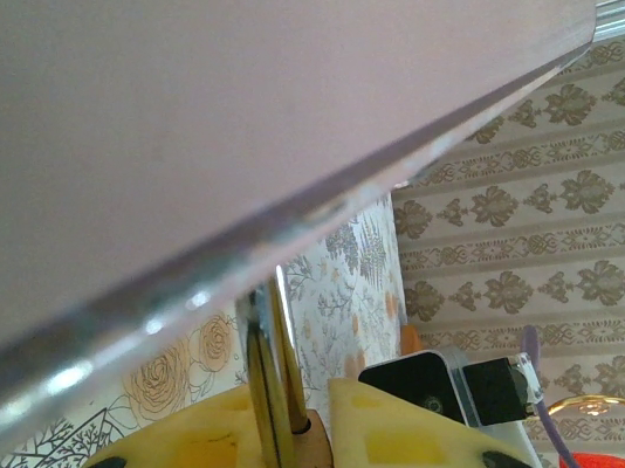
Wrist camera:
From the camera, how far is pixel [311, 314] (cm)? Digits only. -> 33.8
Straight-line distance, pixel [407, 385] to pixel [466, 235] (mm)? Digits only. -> 629
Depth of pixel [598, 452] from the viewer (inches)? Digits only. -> 26.7
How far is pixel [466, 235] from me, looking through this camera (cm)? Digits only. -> 76.8
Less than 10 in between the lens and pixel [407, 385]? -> Yes
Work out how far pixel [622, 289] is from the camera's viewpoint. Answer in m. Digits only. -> 0.688
